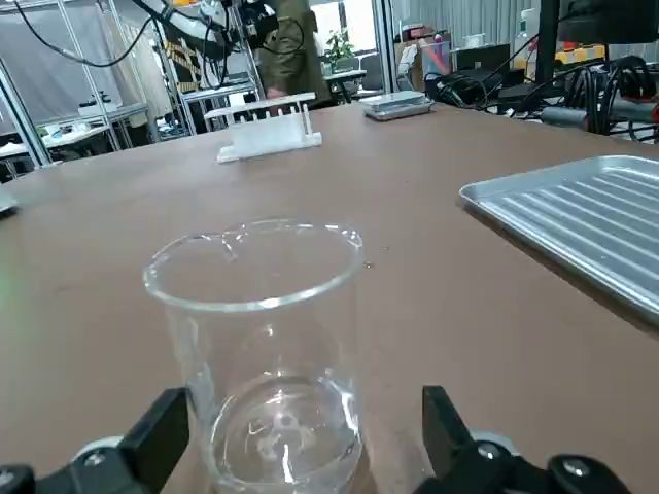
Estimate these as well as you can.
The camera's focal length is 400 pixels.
**Question:** The spot at (x=635, y=413) is how far from the camera? Round it.
**Answer:** I'd estimate 0.17 m.

**Question:** What's the distance from my viewpoint to the spot at (x=628, y=398)? Round it.
**Answer:** 0.18 m, roughly.

**Question:** Calculate the distance from the spot at (x=94, y=456) to the spot at (x=635, y=413). Round it.
**Answer:** I'd say 0.21 m.

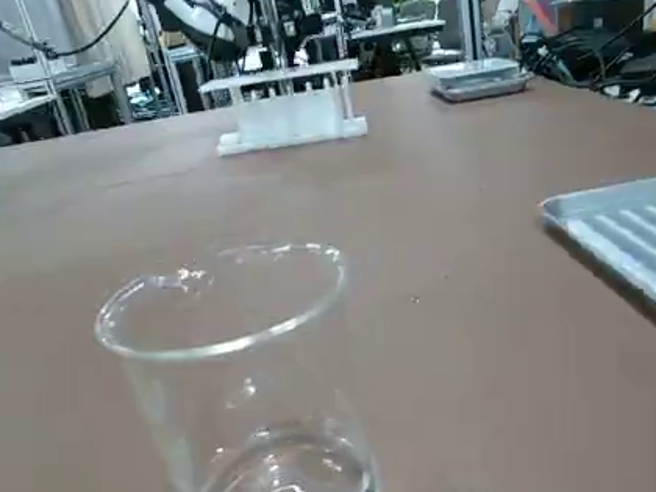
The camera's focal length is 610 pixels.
**Question:** The spot at (x=544, y=89) is how far from the camera? Round it.
**Answer:** I'd estimate 1.01 m.

**Question:** What's the distance from my viewpoint to the spot at (x=403, y=238)? Round it.
**Answer:** 0.48 m, roughly.

**Question:** Calculate the distance from the spot at (x=249, y=419) to the spot at (x=378, y=274). Round it.
**Answer:** I'd say 0.21 m.

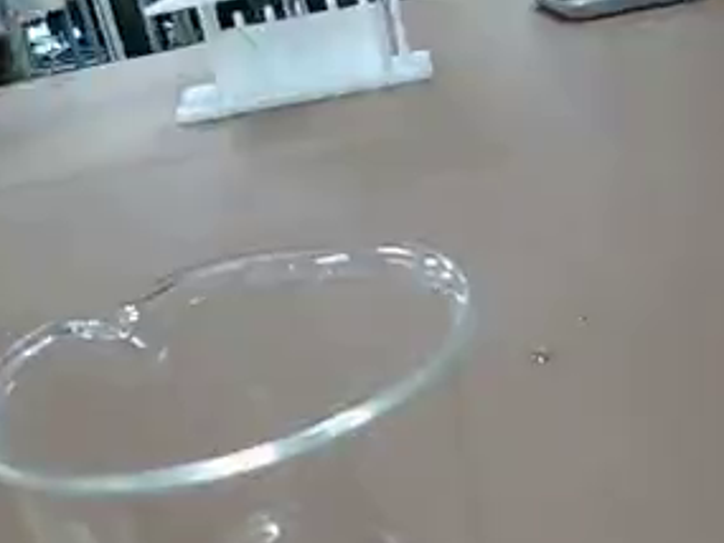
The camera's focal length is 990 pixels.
**Question:** The spot at (x=631, y=397) is how far from the camera? Round it.
**Answer:** I'd estimate 0.30 m.

**Question:** What's the distance from my viewpoint to the spot at (x=359, y=394)? Round it.
**Answer:** 0.23 m, roughly.

**Question:** Calculate the distance from the spot at (x=522, y=506) to the spot at (x=631, y=397). Round it.
**Answer:** I'd say 0.06 m.

